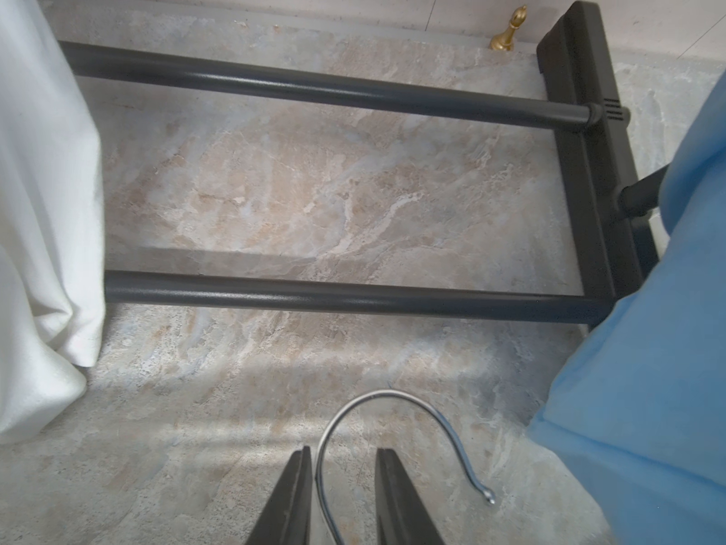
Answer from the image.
The Euclidean distance from the marbled floor at (320, 189) to pixel (179, 101) measures 14 centimetres.
In the real scene, pixel (40, 363) and pixel (487, 177) are separated by 34 centimetres, point to point.
The distance from pixel (276, 131) to pixel (581, 115) is 25 centimetres.
Pixel (276, 131) sits 26 centimetres from the camera.
Looking through the camera, the marbled floor at (320, 189) is about 25 centimetres away.
Of pixel (581, 115) and pixel (233, 225), the camera is farther from pixel (581, 115).
Seen from the camera, pixel (40, 363) lies at a depth of 16 centimetres.
